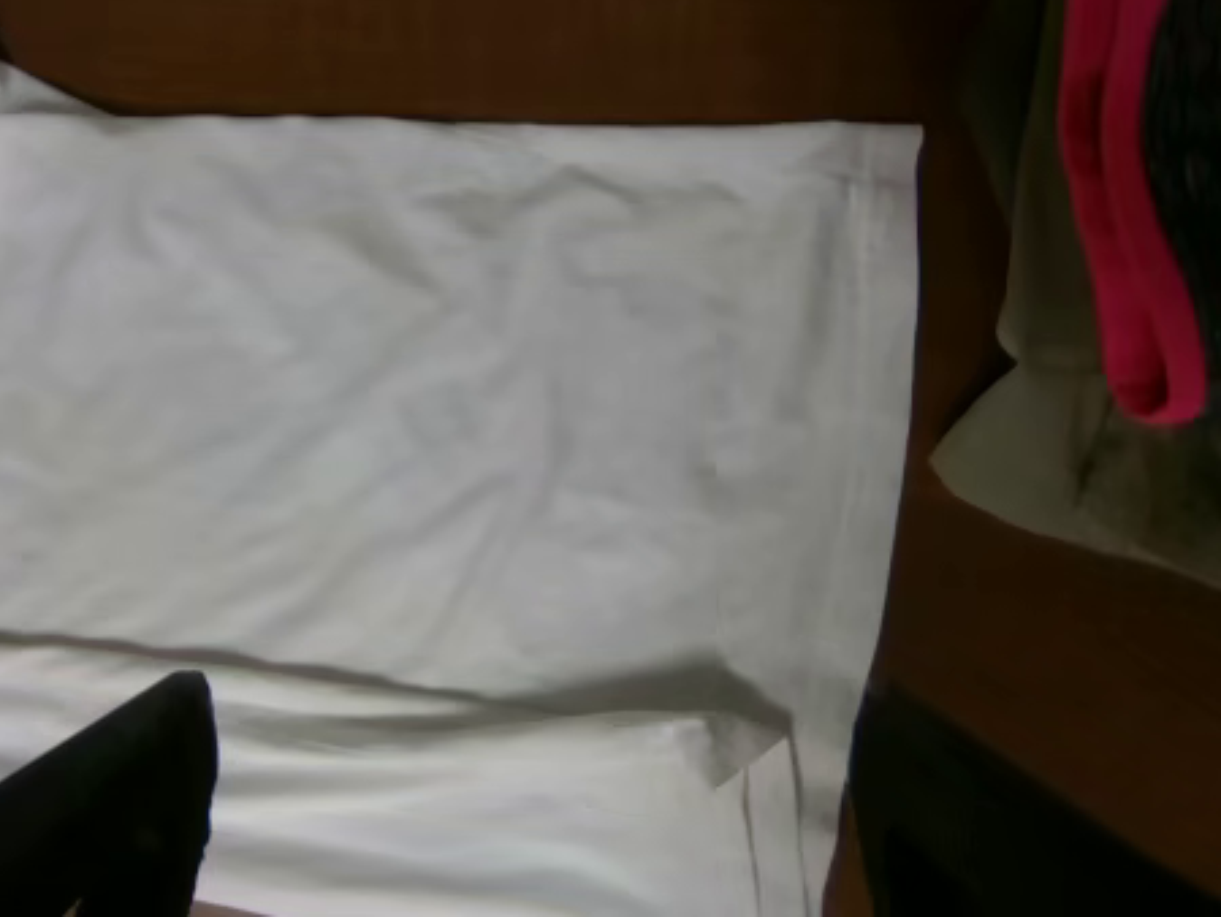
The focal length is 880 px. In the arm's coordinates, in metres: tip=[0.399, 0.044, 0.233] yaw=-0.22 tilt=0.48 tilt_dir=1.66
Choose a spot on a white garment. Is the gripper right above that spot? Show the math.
White garment: pixel (400, 402)
Going straight down, the gripper lands at: (639, 532)
Gap right in the image ≈ -0.094 m
Gap up in the image ≈ 0.050 m
Image right, in the arm's axes = (cos(yaw), sin(yaw)) = (cos(-0.22), sin(-0.22)) = (0.976, -0.218)
Image up, in the arm's axes = (-sin(yaw), cos(yaw)) = (0.218, 0.976)
Move = gap right × image right + gap up × image up = -0.094 × (0.976, -0.218) + 0.050 × (0.218, 0.976) = (-0.081, 0.069) m
New position = tip + move = (0.399, 0.044) + (-0.081, 0.069) = (0.318, 0.113) m
Distance to move = √((-0.081)² + 0.069²) = 0.106 m
Lined up (within 0.02 m)? 0.106 ≥ 0.02, so no
